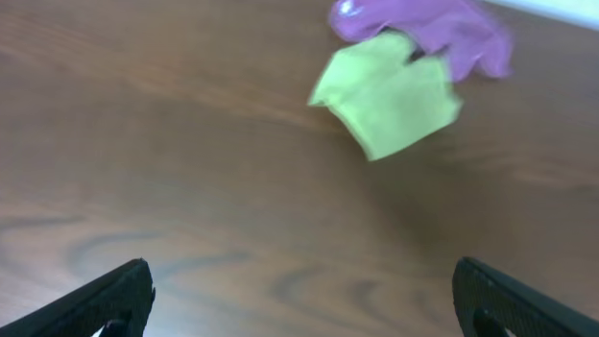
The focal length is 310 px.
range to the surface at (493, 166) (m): 0.454
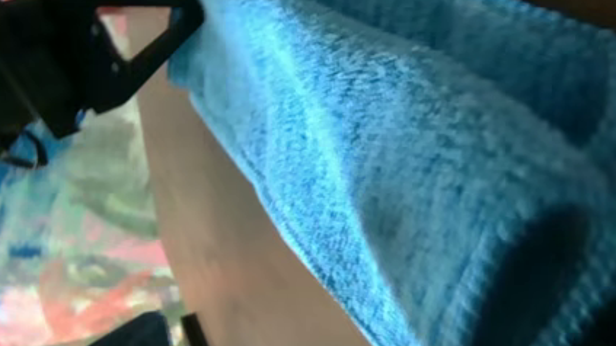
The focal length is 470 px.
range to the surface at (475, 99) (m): 0.079
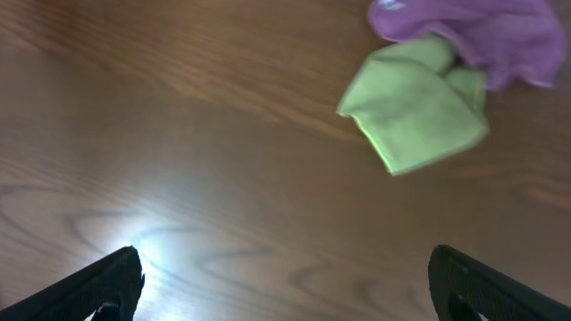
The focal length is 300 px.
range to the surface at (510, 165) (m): 0.460
